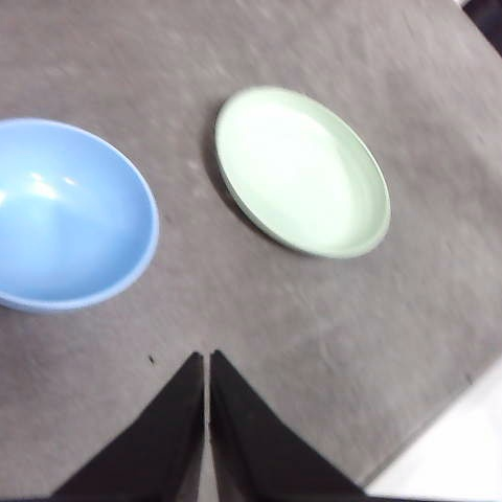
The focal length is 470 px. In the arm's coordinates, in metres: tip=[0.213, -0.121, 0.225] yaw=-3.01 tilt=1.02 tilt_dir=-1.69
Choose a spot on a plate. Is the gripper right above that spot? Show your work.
Plate: at (303, 170)
Going straight down, the gripper lands at: (80, 489)
Error right in the picture ~ 0.182 m
Error up in the picture ~ 0.310 m
Picture right, in the arm's axes = (cos(yaw), sin(yaw)) = (cos(-3.01), sin(-3.01)) = (-0.991, -0.131)
Picture up, in the arm's axes = (-sin(yaw), cos(yaw)) = (0.131, -0.991)
Move = error right * picture right + error up * picture up = 0.182 * (-0.991, -0.131) + 0.310 * (0.131, -0.991) = (-0.140, -0.331) m
Target = tip + move = (0.213, -0.121) + (-0.140, -0.331) = (0.073, -0.452) m
Length of the move = sqrt((-0.140)**2 + (-0.331)**2) = 0.359 m
Lined up (within 0.02 m)? 0.359 >= 0.02, so no
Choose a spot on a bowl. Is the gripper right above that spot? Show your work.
Bowl: at (41, 212)
Going straight down, the gripper lands at: (80, 489)
Error right in the picture ~ -0.058 m
Error up in the picture ~ 0.172 m
Picture right, in the arm's axes = (cos(yaw), sin(yaw)) = (cos(-3.01), sin(-3.01)) = (-0.991, -0.131)
Picture up, in the arm's axes = (-sin(yaw), cos(yaw)) = (0.131, -0.991)
Move = error right * picture right + error up * picture up = -0.058 * (-0.991, -0.131) + 0.172 * (0.131, -0.991) = (0.080, -0.163) m
Target = tip + move = (0.213, -0.121) + (0.080, -0.163) = (0.293, -0.284) m
Length of the move = sqrt(0.080**2 + (-0.163)**2) = 0.182 m
Lined up (within 0.02 m)? 0.182 >= 0.02, so no
